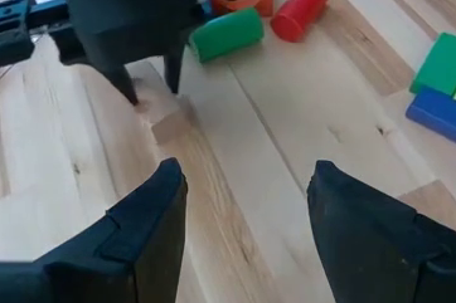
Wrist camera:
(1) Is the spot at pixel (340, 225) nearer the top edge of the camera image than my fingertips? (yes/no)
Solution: No.
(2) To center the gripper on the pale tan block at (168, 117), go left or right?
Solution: Left.
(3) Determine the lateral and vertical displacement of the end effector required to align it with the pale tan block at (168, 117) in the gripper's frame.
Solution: Left 43 millimeters / down 63 millimeters.
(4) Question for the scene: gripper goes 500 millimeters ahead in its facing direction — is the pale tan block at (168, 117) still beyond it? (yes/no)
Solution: No.
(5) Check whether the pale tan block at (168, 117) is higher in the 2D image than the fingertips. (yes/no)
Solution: Yes.
